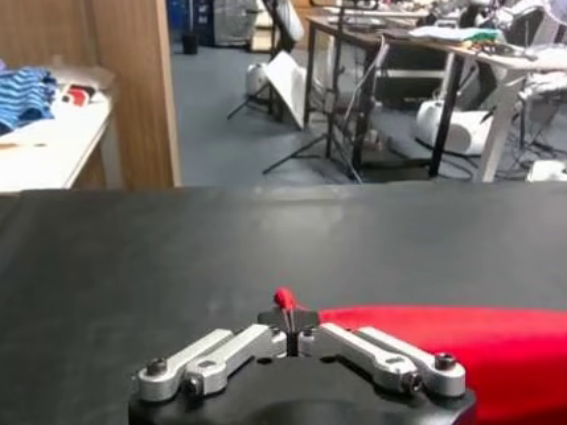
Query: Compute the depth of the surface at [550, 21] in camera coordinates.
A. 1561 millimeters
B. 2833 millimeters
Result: A.
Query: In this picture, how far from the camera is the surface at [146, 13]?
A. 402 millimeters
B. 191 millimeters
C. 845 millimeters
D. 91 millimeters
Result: C.
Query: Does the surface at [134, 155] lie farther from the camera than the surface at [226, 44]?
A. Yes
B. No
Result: B.
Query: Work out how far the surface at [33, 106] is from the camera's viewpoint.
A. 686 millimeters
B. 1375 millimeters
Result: A.
